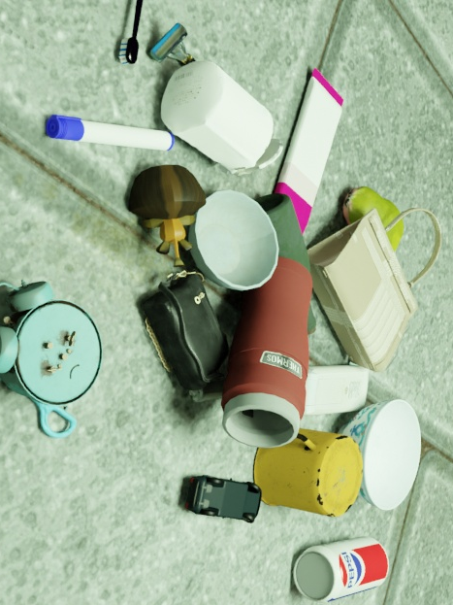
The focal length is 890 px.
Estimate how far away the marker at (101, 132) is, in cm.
82.3
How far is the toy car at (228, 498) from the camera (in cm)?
97.8
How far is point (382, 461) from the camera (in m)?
1.141
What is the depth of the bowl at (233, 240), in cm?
93.4
